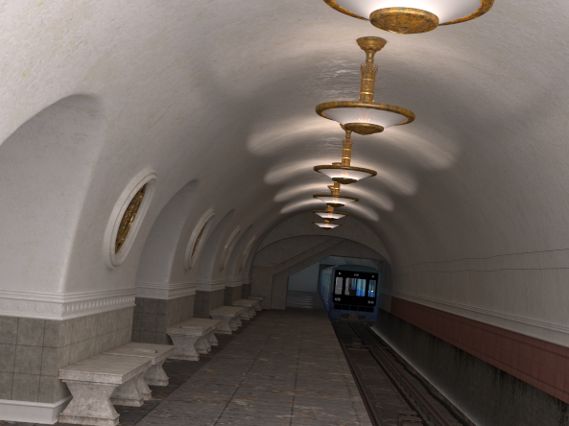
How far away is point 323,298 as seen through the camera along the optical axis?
51.0 m

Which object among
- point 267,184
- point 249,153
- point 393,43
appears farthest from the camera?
point 267,184

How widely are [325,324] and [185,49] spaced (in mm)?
20267

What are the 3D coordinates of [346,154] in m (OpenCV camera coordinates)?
(0.98, -0.91, 13.40)

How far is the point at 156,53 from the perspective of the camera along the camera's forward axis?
23.0ft

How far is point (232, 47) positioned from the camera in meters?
8.01

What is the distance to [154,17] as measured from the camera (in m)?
6.31

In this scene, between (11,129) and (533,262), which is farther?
(533,262)

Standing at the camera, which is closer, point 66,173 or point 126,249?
point 66,173

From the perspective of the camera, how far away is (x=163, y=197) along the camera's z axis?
11356 mm

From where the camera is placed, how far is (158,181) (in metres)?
10.6

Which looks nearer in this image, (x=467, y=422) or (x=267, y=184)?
(x=467, y=422)

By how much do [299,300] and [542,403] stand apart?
35348 millimetres

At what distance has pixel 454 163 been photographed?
13.2 metres

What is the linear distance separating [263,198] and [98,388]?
1324cm

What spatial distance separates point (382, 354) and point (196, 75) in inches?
836

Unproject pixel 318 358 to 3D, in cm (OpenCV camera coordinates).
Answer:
(64, 277, 1611)

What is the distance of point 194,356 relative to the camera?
14067 millimetres

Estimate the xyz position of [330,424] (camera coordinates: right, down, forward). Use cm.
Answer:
(50, 229, 911)

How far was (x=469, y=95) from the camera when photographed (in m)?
9.60

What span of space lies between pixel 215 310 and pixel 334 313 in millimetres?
16841

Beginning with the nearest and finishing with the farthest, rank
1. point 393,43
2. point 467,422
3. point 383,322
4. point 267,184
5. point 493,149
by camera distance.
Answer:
point 393,43 → point 493,149 → point 467,422 → point 267,184 → point 383,322

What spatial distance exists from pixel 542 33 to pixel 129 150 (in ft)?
13.3
